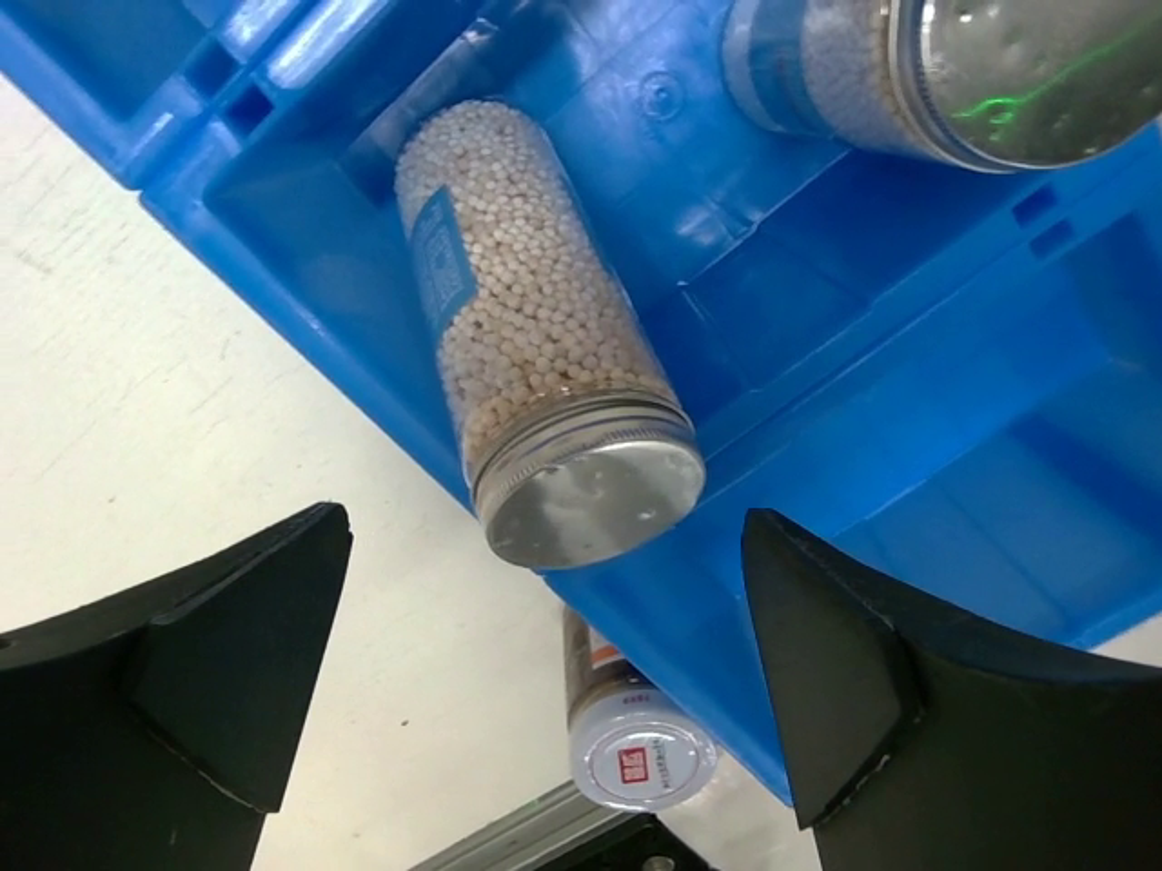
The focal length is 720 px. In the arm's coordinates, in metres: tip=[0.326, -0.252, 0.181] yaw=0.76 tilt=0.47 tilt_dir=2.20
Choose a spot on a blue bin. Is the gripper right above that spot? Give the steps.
Blue bin: at (910, 352)
Going straight down, the gripper lands at: (541, 512)
Gap right in the image: about 0.105 m
Gap up in the image: about 0.018 m
Image right, in the arm's axes = (cos(yaw), sin(yaw)) = (cos(0.76), sin(0.76)) = (0.725, 0.689)
Image up, in the arm's axes = (-sin(yaw), cos(yaw)) = (-0.689, 0.725)
Move = gap right * image right + gap up * image up = 0.105 * (0.725, 0.689) + 0.018 * (-0.689, 0.725) = (0.064, 0.085) m
Goal = tip + move = (0.326, -0.252) + (0.064, 0.085) = (0.390, -0.167) m
Length of the move = sqrt(0.064^2 + 0.085^2) = 0.106 m
Lined up (within 0.02 m)? 0.106 >= 0.02, so no
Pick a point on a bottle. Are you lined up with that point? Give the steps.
Bottle: at (640, 753)
Going straight down, the gripper lands at: (541, 512)
Gap right in the image: about 0.038 m
Gap up in the image: about -0.156 m
Image right, in the arm's axes = (cos(yaw), sin(yaw)) = (cos(0.76), sin(0.76)) = (0.725, 0.689)
Image up, in the arm's axes = (-sin(yaw), cos(yaw)) = (-0.689, 0.725)
Move = gap right * image right + gap up * image up = 0.038 * (0.725, 0.689) + (-0.156) * (-0.689, 0.725) = (0.135, -0.087) m
Goal = tip + move = (0.326, -0.252) + (0.135, -0.087) = (0.461, -0.339) m
Length of the move = sqrt(0.135^2 + (-0.087)^2) = 0.161 m
Lined up (within 0.02 m)? 0.161 >= 0.02, so no
